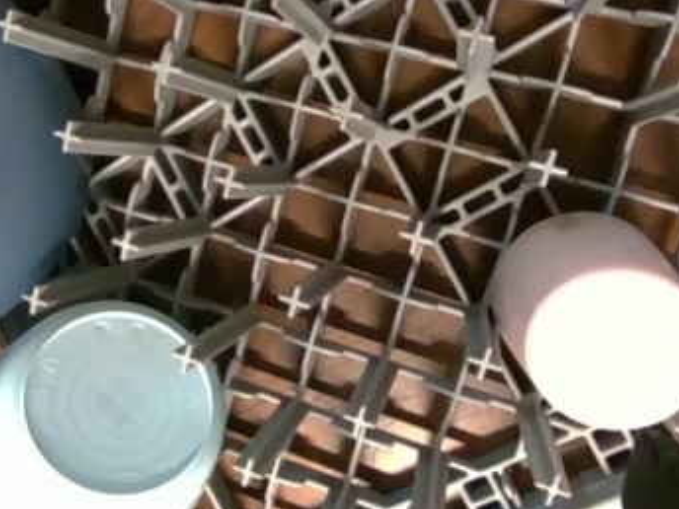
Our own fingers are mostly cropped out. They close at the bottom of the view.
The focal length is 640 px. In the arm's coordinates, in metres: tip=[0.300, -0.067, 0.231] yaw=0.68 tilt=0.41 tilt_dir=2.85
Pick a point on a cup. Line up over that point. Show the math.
Cup: pixel (599, 316)
Spot straight below the gripper: (419, 282)
Gap right in the image ≈ 0.064 m
Gap up in the image ≈ 0.005 m (measured parallel to the ground, though from here the point appears below the landing spot)
Image right, in the arm's axes = (cos(yaw), sin(yaw)) = (cos(0.68), sin(0.68)) = (0.778, 0.629)
Image up, in the arm's axes = (-sin(yaw), cos(yaw)) = (-0.629, 0.778)
Move = gap right × image right + gap up × image up = 0.064 × (0.778, 0.629) + 0.005 × (-0.629, 0.778) = (0.047, 0.044) m
Target = tip + move = (0.300, -0.067) + (0.047, 0.044) = (0.347, -0.023) m
Length of the move = √(0.047² + 0.044²) = 0.064 m
Already lined up (within 0.02 m)? 0.064 ≥ 0.02, so no
